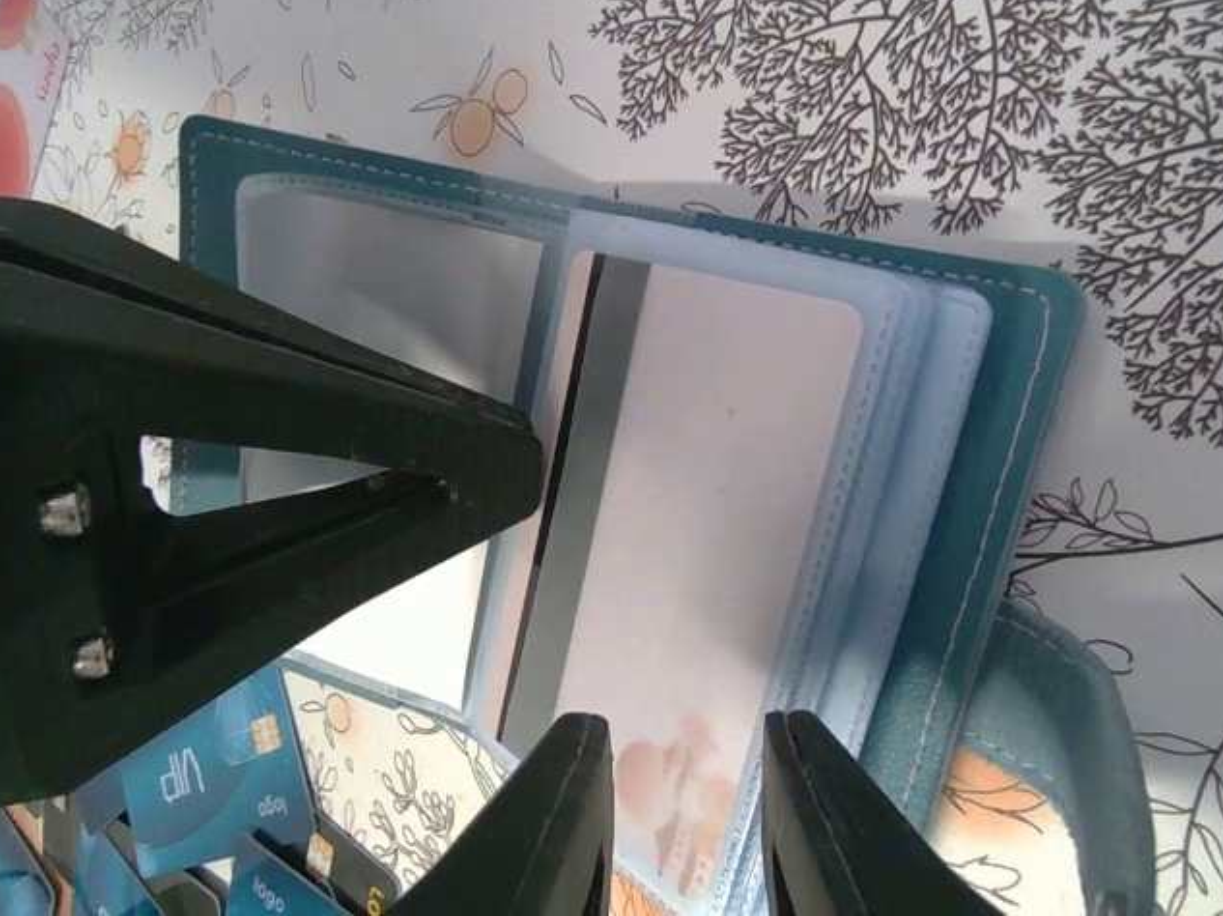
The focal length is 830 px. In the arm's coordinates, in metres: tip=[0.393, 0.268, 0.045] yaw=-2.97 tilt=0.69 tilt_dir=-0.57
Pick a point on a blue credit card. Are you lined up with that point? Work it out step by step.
Blue credit card: at (113, 878)
Going straight down, the gripper lands at: (778, 709)
Gap right in the picture ≈ -0.229 m
Gap up in the picture ≈ -0.089 m
Picture right, in the arm's axes = (cos(yaw), sin(yaw)) = (cos(-2.97), sin(-2.97)) = (-0.985, -0.171)
Picture up, in the arm's axes = (-sin(yaw), cos(yaw)) = (0.171, -0.985)
Move = gap right × picture right + gap up × picture up = -0.229 × (-0.985, -0.171) + (-0.089) × (0.171, -0.985) = (0.210, 0.127) m
Target = tip + move = (0.393, 0.268) + (0.210, 0.127) = (0.603, 0.395) m
Length of the move = √(0.210² + 0.127²) = 0.245 m
Lined up (within 0.02 m)? 0.245 ≥ 0.02, so no
